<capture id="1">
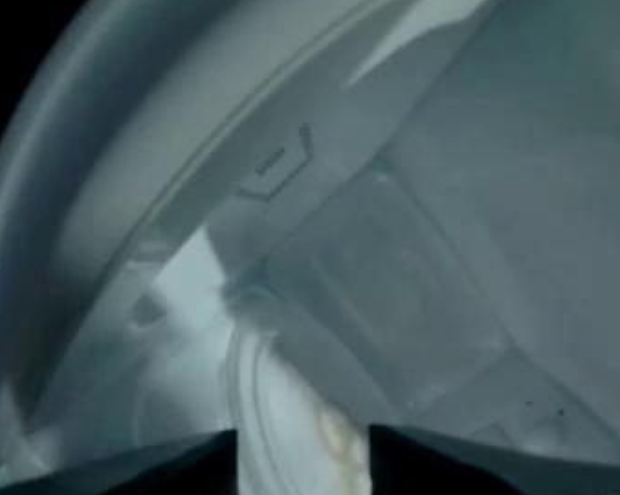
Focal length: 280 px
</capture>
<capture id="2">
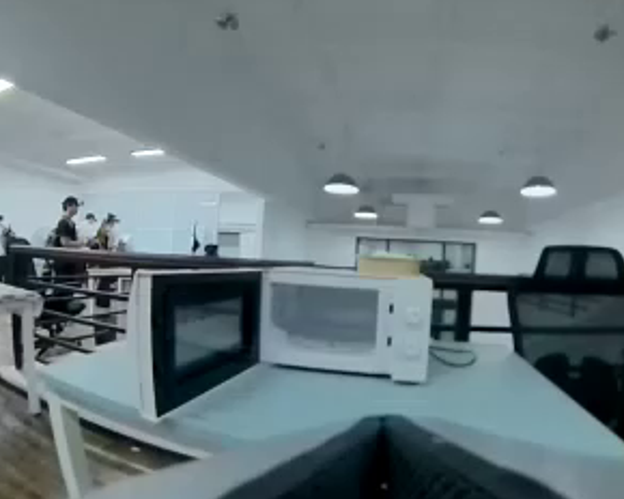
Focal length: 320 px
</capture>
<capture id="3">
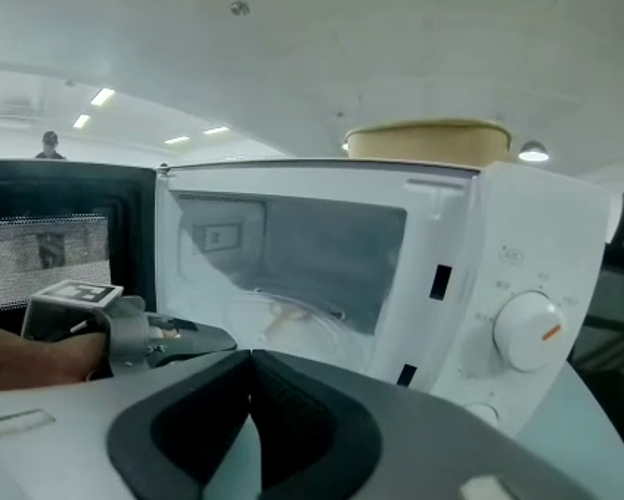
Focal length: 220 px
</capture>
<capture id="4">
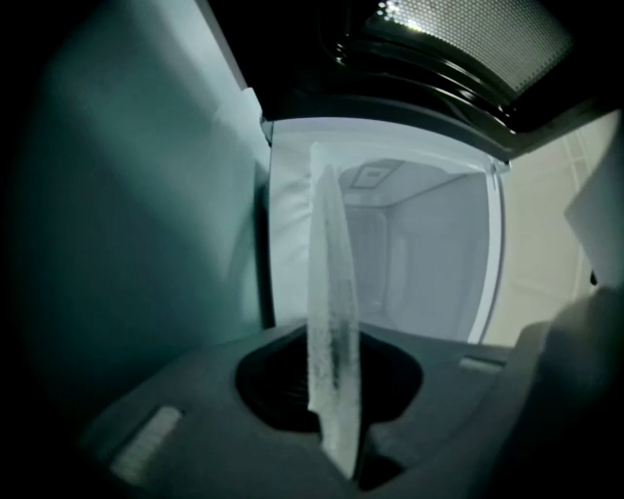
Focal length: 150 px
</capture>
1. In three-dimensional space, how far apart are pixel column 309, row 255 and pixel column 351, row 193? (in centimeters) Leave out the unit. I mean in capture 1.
7.8
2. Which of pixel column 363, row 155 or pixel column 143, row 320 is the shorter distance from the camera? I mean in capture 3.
pixel column 143, row 320
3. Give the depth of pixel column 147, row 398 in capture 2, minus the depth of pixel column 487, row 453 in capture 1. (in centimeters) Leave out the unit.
50.8
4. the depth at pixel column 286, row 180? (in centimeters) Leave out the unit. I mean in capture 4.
9.6
